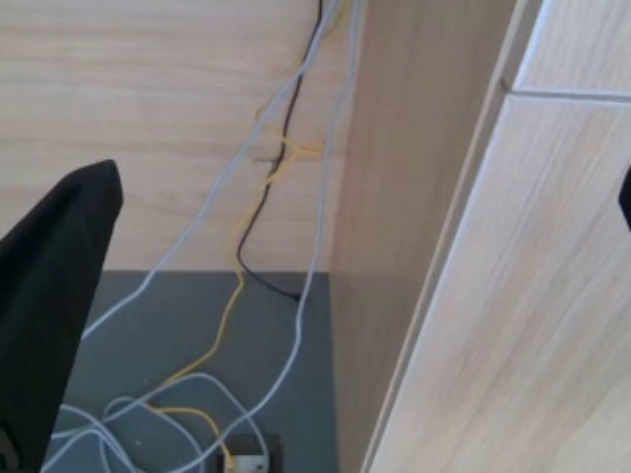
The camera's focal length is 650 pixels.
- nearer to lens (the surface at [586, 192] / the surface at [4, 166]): the surface at [586, 192]
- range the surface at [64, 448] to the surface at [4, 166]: 42.6 centimeters
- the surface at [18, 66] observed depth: 88.7 centimeters
